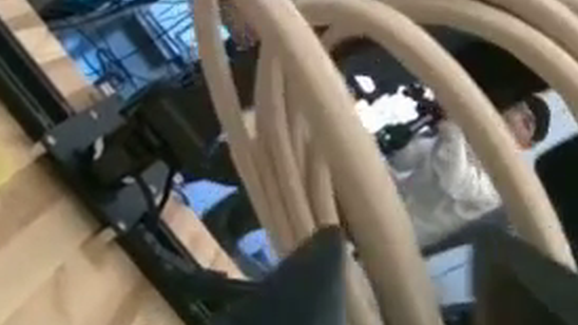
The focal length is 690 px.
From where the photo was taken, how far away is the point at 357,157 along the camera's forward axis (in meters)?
0.094

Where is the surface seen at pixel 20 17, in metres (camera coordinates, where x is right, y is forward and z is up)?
(-0.310, 0.819, 0.169)

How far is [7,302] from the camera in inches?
21.73

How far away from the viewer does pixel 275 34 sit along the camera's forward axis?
10.8 cm

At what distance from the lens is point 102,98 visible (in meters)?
0.844

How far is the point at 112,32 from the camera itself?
114.19 inches

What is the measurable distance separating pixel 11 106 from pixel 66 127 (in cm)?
5.5

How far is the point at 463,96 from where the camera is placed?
0.113 metres

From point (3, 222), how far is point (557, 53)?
0.561 meters

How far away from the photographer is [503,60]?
0.691 ft

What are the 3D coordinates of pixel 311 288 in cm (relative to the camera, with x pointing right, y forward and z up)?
(0.3, 8.2, -1.5)

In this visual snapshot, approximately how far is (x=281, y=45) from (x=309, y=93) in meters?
0.010

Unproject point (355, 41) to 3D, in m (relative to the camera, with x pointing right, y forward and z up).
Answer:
(0.017, 0.168, 0.030)

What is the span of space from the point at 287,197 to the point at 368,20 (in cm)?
4.6

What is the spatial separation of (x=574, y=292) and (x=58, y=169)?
26.79 inches

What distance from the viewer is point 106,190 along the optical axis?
0.716 meters

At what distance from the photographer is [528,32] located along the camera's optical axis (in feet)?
0.416
